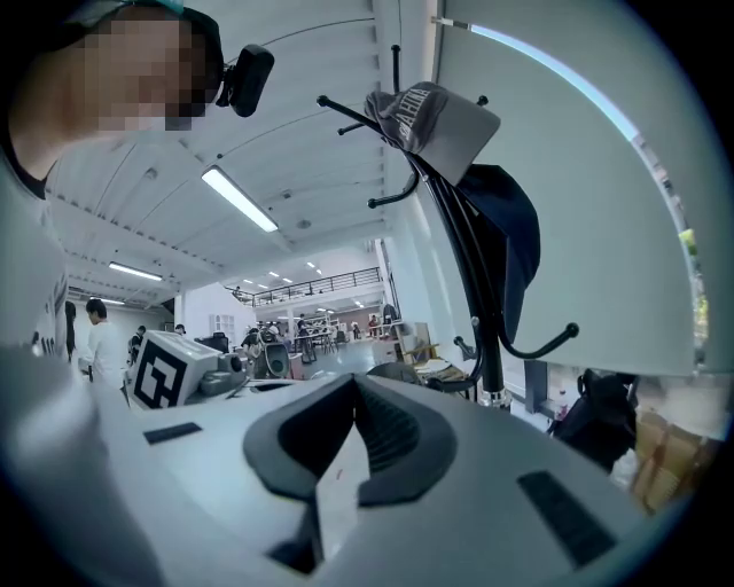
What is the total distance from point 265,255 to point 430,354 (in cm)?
319.1

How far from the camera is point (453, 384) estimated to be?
0.526 feet

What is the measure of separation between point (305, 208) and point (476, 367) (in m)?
2.636

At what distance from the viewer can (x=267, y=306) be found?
11.449 ft

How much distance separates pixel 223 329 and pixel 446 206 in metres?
4.317

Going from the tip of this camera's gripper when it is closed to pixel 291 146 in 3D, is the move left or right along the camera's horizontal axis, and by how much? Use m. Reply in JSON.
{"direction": "left", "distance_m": 0.680}

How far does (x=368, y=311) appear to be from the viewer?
133.50 inches

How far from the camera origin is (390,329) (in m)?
3.112

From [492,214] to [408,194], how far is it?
0.177 m

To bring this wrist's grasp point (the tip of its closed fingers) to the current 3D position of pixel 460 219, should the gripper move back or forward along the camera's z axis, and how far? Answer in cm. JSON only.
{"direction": "forward", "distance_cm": 12.9}

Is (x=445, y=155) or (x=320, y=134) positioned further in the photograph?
(x=320, y=134)

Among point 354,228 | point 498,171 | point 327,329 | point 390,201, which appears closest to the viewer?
point 498,171

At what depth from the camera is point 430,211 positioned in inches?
64.47

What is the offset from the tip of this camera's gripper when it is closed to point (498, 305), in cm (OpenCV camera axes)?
(19.6, -3.6, 9.9)

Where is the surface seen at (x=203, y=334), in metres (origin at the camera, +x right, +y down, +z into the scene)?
(-3.240, 0.837, 2.769)

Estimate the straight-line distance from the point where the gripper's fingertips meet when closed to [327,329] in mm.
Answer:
3438

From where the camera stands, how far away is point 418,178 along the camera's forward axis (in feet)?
0.951

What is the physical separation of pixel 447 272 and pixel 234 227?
2932mm

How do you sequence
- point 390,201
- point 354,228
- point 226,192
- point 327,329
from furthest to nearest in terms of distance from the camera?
point 327,329 → point 354,228 → point 226,192 → point 390,201

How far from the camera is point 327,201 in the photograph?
7.381 ft

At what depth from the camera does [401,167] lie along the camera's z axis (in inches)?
64.80

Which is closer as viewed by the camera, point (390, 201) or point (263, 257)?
point (390, 201)

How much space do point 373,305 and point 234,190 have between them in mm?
2814

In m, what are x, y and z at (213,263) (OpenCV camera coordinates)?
(-2.983, -0.609, 2.846)

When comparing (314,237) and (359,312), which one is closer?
(314,237)

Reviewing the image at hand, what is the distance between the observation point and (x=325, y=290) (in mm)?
3440

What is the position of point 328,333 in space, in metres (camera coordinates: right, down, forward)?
(-0.663, 0.787, 3.345)
